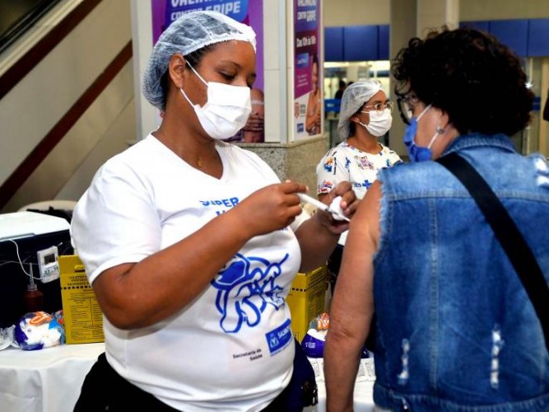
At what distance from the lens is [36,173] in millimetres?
5851

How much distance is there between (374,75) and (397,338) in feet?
46.8

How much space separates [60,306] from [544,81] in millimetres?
13209

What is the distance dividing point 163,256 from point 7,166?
15.6ft

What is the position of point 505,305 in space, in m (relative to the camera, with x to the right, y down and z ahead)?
(0.46, 0.20, 1.24)

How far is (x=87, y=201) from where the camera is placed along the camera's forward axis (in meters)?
1.42

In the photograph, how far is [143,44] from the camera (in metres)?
4.59

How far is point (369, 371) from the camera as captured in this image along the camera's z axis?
2148 millimetres

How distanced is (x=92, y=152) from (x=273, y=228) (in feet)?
18.6

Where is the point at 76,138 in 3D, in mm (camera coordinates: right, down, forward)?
(-1964, -668, 6365)

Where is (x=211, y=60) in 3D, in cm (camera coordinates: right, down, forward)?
(-15, -36, 155)

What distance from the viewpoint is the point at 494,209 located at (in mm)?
1197

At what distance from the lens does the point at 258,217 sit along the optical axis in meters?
1.31

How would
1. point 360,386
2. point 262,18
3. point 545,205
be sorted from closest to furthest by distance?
point 545,205, point 360,386, point 262,18

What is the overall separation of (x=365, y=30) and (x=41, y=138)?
10.3m

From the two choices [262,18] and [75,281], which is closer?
[75,281]

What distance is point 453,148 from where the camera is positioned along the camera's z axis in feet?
4.26

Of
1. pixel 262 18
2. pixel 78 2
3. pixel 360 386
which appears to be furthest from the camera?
pixel 78 2

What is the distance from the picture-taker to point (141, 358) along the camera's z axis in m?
1.43

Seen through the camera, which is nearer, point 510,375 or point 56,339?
point 510,375

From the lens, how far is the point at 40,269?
8.15ft

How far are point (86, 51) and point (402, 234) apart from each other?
5.74m

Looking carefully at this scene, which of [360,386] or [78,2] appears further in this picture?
[78,2]
